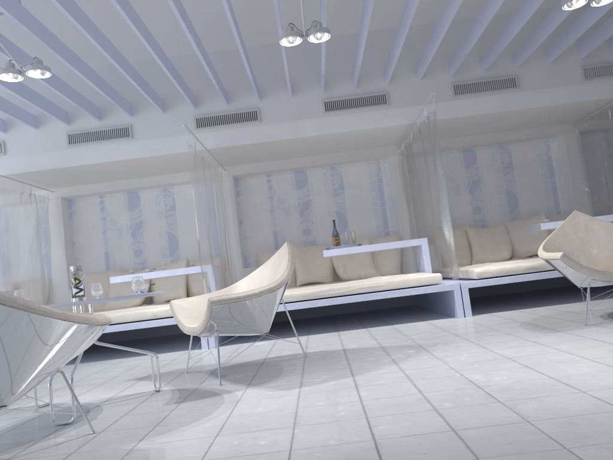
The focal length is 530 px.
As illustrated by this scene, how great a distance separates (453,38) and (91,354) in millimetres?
5049

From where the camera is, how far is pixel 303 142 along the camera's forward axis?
5.95 metres

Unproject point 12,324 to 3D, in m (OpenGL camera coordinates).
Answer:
(-0.93, -0.30, -1.69)

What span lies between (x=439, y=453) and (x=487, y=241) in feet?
17.3

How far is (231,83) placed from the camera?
5787mm

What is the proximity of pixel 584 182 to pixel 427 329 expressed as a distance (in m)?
3.85

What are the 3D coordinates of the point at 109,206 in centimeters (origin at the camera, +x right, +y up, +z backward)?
(-257, 30, -693)

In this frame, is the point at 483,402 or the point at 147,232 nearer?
the point at 483,402

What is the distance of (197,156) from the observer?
5.20 m

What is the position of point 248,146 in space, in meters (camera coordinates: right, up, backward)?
(-0.64, 0.92, -5.83)

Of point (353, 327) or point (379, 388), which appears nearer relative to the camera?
point (379, 388)

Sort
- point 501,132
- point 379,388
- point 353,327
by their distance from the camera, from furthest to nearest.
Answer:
point 501,132 → point 353,327 → point 379,388

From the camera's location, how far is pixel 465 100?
5.71 metres

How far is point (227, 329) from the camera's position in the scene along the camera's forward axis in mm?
2978

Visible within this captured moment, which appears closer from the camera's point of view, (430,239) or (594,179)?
(430,239)

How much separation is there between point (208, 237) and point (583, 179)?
4.70 metres

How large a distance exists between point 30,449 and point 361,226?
17.1 feet

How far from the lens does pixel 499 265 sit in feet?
15.5

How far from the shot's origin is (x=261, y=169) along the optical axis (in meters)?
6.71

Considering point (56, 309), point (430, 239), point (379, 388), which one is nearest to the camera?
point (56, 309)

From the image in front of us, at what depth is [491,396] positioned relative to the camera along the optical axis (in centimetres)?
195

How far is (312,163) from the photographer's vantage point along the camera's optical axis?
671 cm

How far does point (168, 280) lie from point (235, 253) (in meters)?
0.88
